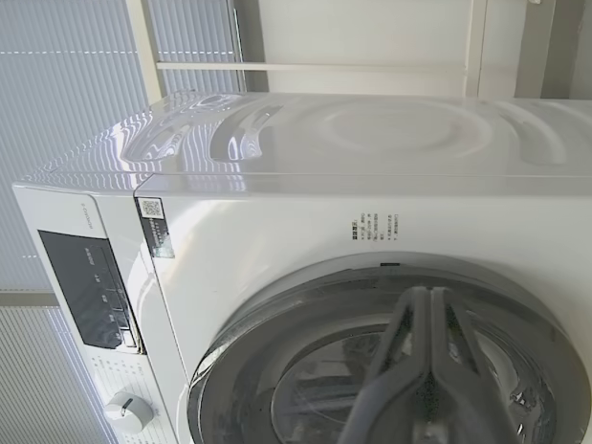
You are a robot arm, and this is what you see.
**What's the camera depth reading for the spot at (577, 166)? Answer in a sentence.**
From the viewpoint of this photo, the spot at (577, 166) is 17.7 in away.

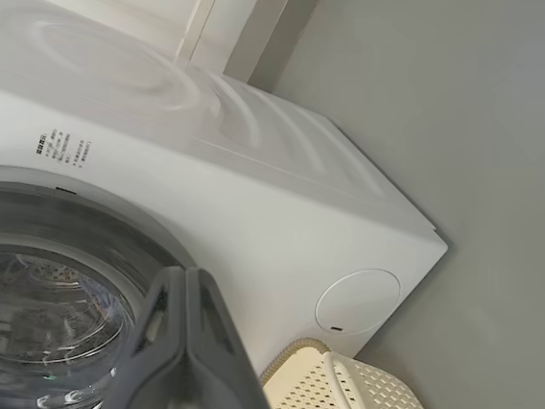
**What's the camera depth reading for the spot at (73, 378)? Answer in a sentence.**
From the viewpoint of this photo, the spot at (73, 378) is 23.5 in away.

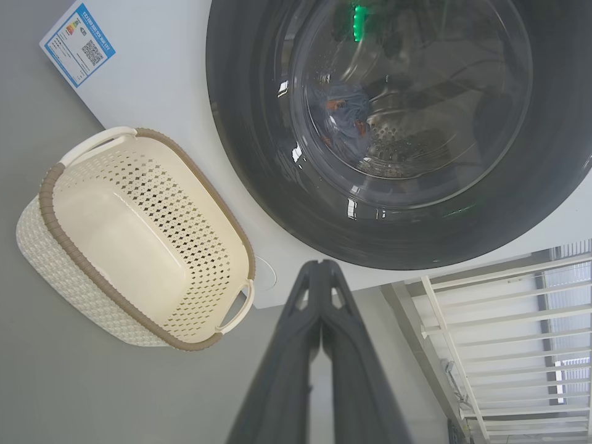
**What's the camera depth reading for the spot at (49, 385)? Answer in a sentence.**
From the viewpoint of this photo, the spot at (49, 385) is 14.2 in away.

